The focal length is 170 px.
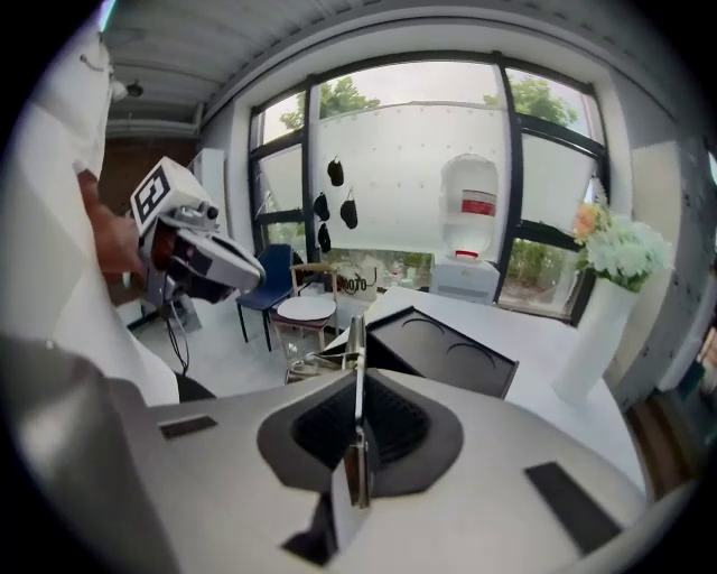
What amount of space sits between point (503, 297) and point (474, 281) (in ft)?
3.176

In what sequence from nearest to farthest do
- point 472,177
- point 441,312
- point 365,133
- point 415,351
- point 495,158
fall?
point 415,351 → point 441,312 → point 472,177 → point 495,158 → point 365,133

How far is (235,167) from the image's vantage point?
4.785 ft

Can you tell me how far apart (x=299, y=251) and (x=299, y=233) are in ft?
0.682

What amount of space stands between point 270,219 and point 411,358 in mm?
2121

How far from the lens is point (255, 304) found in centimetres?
115.8

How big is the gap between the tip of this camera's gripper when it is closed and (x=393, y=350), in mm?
177

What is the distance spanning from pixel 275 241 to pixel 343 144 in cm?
137.9

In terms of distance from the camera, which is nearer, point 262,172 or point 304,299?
point 304,299

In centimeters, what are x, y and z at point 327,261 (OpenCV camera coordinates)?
(-36.8, -23.3, 173.0)

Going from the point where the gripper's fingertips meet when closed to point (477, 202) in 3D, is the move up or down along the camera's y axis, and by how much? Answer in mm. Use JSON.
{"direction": "up", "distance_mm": 402}

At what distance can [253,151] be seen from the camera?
5.016 ft

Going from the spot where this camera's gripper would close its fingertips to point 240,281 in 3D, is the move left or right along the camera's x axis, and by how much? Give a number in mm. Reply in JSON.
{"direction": "left", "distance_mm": 118}

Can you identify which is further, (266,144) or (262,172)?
(262,172)

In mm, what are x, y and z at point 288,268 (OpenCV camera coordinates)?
(-649, -136, 1398)

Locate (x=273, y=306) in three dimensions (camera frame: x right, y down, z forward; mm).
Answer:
(-679, 172, 1194)

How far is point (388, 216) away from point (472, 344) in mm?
1276

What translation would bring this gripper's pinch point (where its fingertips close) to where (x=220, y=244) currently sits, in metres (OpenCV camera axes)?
(-0.171, -0.102, 0.064)

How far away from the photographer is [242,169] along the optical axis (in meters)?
1.543

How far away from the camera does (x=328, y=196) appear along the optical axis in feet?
4.816

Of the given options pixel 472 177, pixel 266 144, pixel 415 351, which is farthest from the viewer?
pixel 266 144

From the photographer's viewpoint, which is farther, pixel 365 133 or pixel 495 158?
pixel 365 133

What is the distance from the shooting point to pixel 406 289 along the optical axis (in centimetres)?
66.9

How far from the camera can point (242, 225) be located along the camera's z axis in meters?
1.749

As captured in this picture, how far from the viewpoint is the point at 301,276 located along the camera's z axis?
1543mm

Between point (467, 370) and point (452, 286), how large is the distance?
0.583m

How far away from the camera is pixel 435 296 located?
2.022ft
